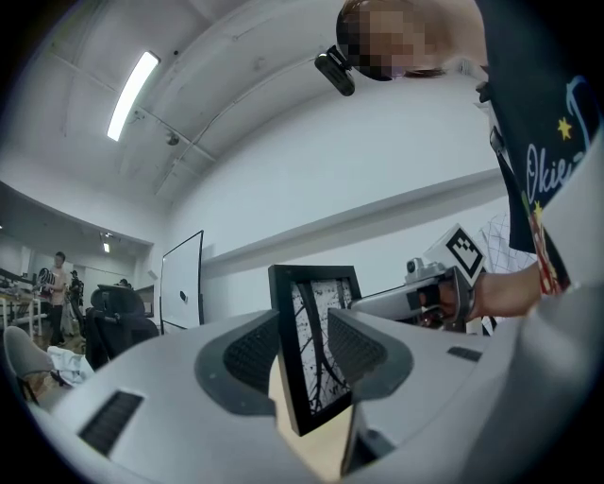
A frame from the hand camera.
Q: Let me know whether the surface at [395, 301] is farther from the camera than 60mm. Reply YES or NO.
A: YES
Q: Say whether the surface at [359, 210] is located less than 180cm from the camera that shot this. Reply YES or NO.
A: YES
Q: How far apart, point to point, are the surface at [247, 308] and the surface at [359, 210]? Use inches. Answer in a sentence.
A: A straight line from the surface at [247, 308] to the surface at [359, 210] would be 45.0in long.
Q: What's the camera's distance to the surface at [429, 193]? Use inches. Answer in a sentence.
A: The camera is separated from the surface at [429, 193] by 25.8in.
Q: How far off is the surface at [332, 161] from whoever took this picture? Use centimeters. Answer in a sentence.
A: Seen from the camera, the surface at [332, 161] lies at a depth of 92.2cm.
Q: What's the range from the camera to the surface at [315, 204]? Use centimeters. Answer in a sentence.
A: Looking through the camera, the surface at [315, 204] is about 88.6cm away.
